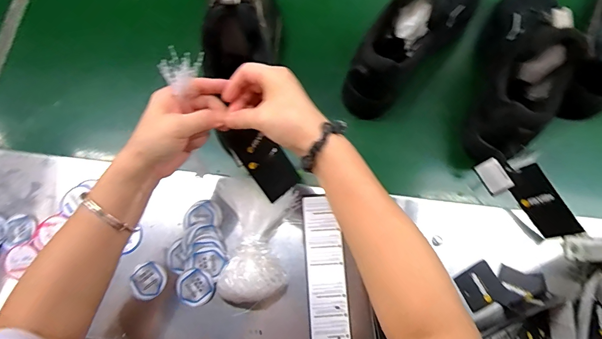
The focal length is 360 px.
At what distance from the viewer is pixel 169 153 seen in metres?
0.38

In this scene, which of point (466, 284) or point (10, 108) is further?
point (10, 108)

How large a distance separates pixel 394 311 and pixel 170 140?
26.7 centimetres

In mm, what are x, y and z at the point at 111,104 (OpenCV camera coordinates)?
(-323, -111, 616)

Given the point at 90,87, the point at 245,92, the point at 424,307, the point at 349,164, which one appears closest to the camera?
the point at 424,307

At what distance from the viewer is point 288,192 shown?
50.0cm

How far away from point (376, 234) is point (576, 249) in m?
0.34

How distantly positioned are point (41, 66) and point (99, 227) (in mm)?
405

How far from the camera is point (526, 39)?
46.6 centimetres

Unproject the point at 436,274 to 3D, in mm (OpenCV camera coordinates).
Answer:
(118, 91, 315)

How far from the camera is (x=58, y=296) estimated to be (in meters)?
0.36

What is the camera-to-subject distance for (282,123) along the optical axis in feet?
1.16

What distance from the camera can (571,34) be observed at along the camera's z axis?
45.0 centimetres

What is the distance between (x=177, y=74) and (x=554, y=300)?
496 mm

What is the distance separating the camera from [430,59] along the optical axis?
1.845 feet

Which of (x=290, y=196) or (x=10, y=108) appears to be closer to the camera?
(x=290, y=196)

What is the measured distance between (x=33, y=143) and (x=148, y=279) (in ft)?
1.00

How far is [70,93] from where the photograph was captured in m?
0.60

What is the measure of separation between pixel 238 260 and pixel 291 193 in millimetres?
115

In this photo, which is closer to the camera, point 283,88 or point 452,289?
point 452,289

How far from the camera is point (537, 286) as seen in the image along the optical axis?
1.507 ft

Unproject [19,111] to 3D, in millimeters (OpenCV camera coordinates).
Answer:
(-456, -95, 584)

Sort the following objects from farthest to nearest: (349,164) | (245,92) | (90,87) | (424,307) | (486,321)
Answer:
(90,87), (486,321), (245,92), (349,164), (424,307)
